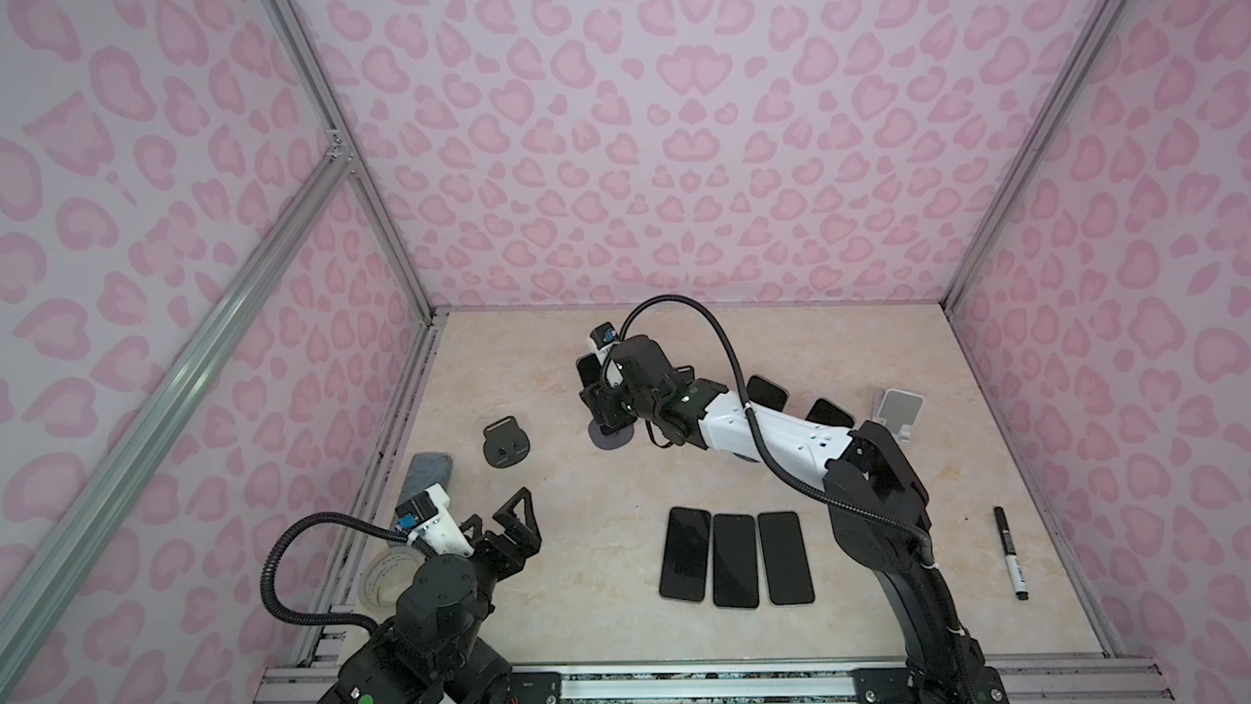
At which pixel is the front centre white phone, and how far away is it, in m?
(788, 577), 0.848 m
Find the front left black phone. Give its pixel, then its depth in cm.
(737, 532), 89.5 cm
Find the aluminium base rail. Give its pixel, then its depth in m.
(643, 699), 0.763 m
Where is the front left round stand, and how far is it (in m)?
(505, 445), 0.961 m
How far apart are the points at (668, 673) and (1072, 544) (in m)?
0.723
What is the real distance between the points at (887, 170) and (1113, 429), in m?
0.563
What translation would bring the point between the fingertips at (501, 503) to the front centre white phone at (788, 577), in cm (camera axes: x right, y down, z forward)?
40.8, 14.7, 12.3
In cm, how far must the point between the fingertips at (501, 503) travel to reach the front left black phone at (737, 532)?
38.7
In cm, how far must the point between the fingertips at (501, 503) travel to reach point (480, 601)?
15.1
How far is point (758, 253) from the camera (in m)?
1.162
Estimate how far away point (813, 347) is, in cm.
116.2
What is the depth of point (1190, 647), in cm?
73.2
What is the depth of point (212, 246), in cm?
69.4
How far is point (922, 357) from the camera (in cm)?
115.0
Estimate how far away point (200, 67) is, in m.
0.677
